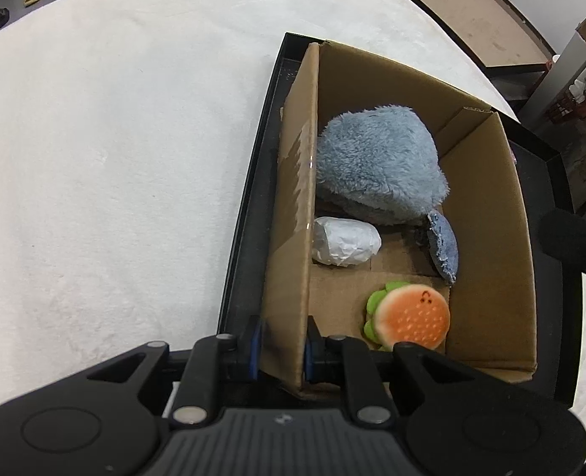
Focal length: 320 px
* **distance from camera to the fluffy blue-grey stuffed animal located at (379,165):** 165 mm
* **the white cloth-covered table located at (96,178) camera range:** 211 mm
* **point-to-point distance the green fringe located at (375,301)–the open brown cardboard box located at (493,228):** 98 mm
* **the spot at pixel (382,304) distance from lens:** 185 mm
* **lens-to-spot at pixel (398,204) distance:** 177 mm
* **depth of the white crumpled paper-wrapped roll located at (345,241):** 182 mm
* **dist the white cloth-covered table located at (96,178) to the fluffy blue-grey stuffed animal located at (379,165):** 207 mm
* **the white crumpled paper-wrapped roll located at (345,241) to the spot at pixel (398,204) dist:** 38 mm
